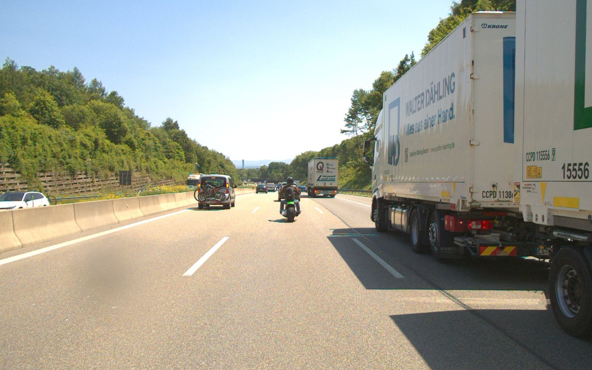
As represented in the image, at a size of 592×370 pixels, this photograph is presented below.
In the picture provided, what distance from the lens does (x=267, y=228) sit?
17250 mm

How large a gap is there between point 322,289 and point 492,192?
8.96 ft

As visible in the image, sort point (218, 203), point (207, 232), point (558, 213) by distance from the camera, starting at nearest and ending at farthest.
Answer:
1. point (558, 213)
2. point (207, 232)
3. point (218, 203)

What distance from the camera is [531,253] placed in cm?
752

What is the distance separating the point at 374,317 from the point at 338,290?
5.24 feet

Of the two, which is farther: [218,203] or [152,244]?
[218,203]

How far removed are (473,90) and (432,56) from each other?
2.52 meters

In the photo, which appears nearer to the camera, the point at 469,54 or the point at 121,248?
the point at 469,54

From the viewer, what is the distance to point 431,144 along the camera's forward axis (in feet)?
34.6

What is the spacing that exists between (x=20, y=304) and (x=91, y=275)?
6.53ft

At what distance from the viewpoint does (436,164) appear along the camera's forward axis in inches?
398

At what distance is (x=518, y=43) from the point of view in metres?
7.53

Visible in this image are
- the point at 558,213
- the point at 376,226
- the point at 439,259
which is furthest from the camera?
the point at 376,226

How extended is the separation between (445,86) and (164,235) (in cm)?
888

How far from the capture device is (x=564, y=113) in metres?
5.57

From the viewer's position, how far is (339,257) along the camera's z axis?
36.1ft

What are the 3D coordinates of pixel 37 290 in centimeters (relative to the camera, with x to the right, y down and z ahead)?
(-360, 140, 745)

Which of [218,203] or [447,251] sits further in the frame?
[218,203]

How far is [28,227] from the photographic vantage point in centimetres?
1254

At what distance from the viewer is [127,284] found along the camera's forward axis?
793cm

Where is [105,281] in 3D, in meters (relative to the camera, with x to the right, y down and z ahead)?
(-2.89, 1.40, 8.14)

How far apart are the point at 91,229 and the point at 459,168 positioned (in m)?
11.6

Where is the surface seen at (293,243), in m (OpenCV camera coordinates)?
(-0.07, 1.37, 13.24)
